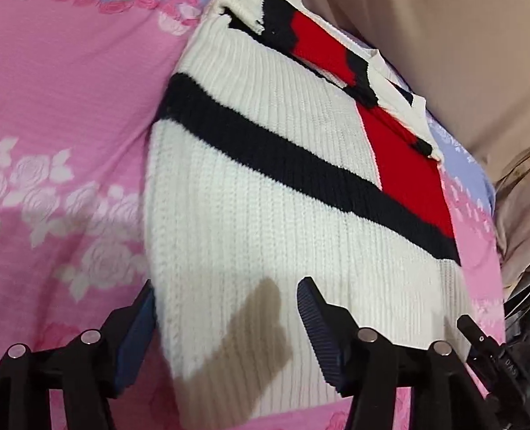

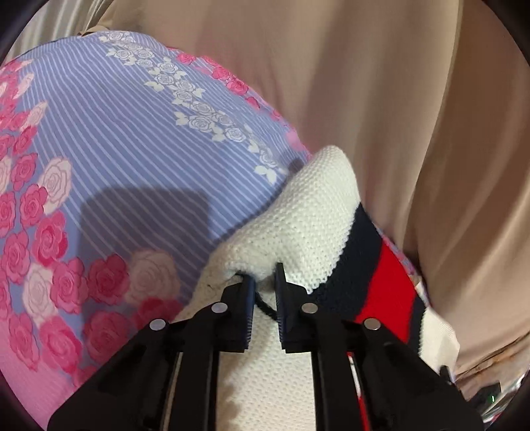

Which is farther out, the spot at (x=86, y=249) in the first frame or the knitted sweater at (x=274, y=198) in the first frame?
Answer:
The knitted sweater at (x=274, y=198) in the first frame
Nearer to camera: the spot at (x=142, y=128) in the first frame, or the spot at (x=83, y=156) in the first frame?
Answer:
The spot at (x=83, y=156) in the first frame
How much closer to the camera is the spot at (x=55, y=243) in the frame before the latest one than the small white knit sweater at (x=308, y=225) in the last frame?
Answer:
3.7 cm
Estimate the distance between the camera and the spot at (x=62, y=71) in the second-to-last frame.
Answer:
~13.1 cm
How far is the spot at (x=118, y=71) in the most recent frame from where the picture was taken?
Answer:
~13.4 cm
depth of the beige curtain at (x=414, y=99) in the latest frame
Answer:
~15.2 cm
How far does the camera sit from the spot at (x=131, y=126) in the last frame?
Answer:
~13.3 cm
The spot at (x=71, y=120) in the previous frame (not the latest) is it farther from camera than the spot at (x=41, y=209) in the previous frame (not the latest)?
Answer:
Yes
